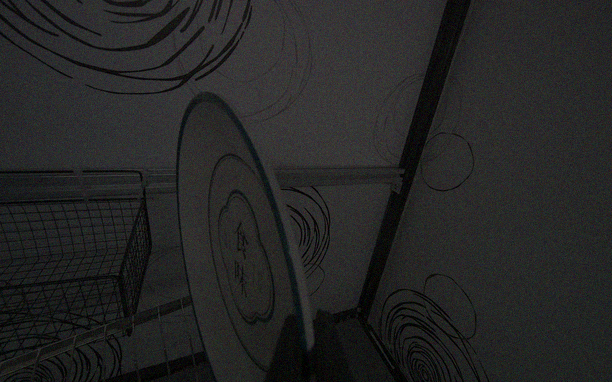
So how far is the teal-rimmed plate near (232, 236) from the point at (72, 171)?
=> 30.5 cm
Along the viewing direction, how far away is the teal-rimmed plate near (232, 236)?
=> 16.0 cm
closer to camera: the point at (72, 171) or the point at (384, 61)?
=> the point at (72, 171)
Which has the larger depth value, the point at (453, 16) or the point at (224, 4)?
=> the point at (453, 16)
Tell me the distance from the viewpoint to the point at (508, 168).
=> 38.6 cm
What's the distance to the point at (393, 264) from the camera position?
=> 63.5 cm
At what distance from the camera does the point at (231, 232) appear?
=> 16.2 cm
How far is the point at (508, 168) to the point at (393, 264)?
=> 34.8 cm
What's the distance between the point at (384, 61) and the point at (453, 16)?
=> 15.0 cm
